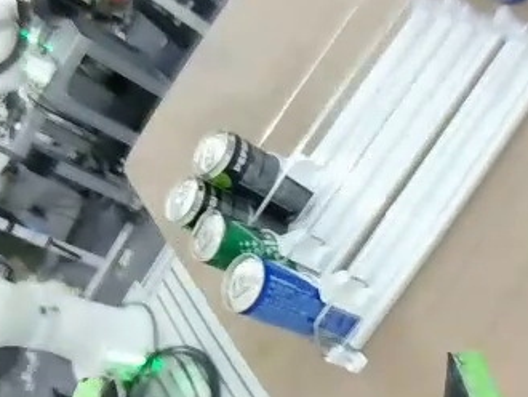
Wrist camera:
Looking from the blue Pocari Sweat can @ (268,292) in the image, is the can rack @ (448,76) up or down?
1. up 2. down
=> 1. up
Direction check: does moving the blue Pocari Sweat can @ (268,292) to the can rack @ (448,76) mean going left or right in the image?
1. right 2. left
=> 1. right
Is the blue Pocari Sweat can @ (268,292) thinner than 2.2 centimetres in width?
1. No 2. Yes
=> 1. No
